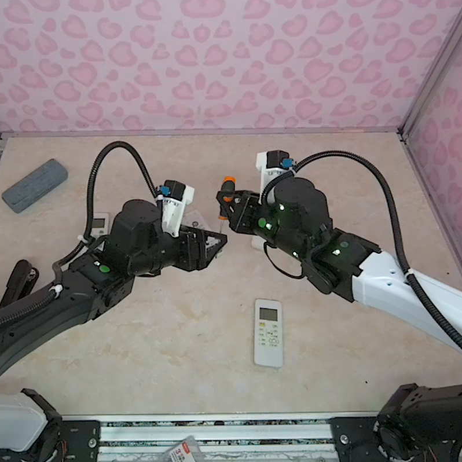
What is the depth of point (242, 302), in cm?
91.3
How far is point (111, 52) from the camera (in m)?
1.07
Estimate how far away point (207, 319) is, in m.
0.89
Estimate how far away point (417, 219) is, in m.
1.05
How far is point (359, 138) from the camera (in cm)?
122.6
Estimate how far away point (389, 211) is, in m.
0.62
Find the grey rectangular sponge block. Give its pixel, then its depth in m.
(26, 190), 1.069 m
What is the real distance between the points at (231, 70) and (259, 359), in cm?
68.1
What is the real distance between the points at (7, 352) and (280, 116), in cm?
96.5
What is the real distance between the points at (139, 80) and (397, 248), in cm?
76.3
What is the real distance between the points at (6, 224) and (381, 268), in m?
0.83
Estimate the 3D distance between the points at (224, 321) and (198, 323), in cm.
5.4
